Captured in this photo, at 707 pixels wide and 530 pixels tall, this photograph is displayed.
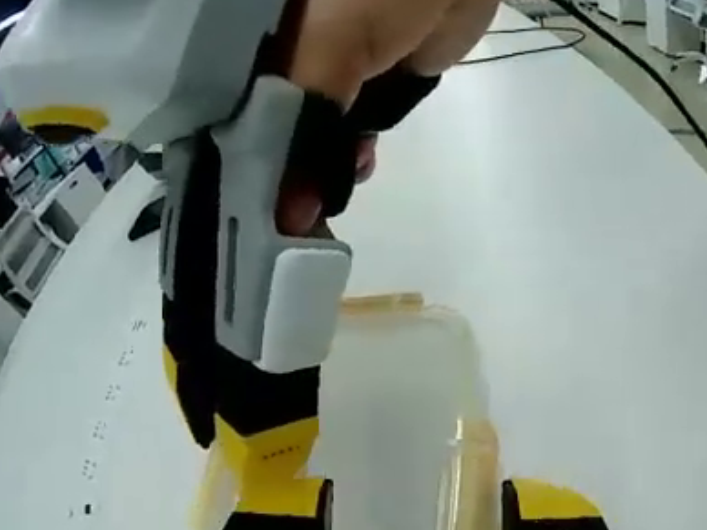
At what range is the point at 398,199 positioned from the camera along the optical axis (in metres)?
0.36

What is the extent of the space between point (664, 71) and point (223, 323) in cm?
348.5

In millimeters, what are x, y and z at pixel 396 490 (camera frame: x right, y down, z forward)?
(19, 119, 179)

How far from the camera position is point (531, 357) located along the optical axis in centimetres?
20.3

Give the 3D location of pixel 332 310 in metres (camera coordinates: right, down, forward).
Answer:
(-0.005, 0.012, 0.099)

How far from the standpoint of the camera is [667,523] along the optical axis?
106 mm

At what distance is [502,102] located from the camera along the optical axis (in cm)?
44.2

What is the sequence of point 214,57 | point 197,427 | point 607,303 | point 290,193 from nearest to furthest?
point 214,57 < point 290,193 < point 197,427 < point 607,303

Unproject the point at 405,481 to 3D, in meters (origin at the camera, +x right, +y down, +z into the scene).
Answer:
(0.025, 0.115, 0.181)

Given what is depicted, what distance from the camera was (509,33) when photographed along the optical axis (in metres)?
0.70

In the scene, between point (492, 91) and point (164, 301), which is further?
point (492, 91)

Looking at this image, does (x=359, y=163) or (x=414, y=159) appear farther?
(x=414, y=159)

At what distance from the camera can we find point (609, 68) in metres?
2.25

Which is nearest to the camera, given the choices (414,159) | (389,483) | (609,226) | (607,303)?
(389,483)

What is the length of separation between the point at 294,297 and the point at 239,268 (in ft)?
0.05

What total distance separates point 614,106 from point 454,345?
0.38 metres

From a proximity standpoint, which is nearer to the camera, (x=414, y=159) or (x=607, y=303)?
(x=607, y=303)

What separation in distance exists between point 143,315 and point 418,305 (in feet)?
1.05

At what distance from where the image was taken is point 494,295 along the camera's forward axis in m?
0.24

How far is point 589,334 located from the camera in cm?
19.7

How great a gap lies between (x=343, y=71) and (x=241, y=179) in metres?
0.04

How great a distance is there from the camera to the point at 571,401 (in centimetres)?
17.5

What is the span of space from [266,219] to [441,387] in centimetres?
16.5
